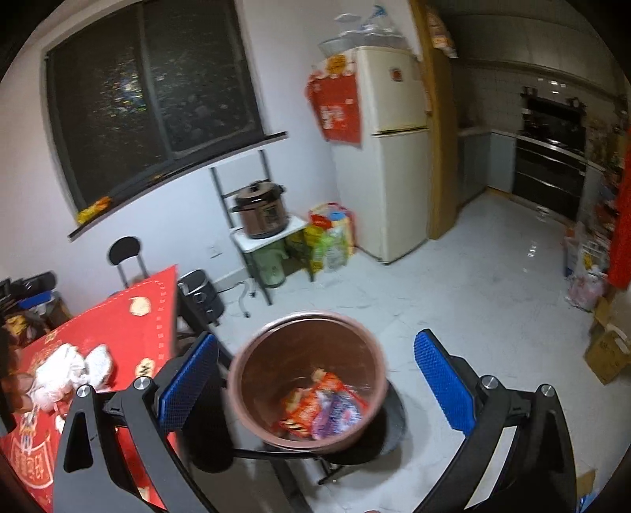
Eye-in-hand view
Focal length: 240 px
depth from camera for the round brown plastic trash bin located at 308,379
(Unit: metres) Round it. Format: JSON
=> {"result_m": 0.51}
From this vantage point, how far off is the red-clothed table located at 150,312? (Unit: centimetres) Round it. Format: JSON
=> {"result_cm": 50}
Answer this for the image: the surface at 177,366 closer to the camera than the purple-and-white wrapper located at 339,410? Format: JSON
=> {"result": true}
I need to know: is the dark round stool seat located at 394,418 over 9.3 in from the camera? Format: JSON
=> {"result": true}
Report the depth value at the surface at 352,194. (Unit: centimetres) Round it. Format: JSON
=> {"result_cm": 155}
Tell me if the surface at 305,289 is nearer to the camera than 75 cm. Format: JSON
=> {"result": false}
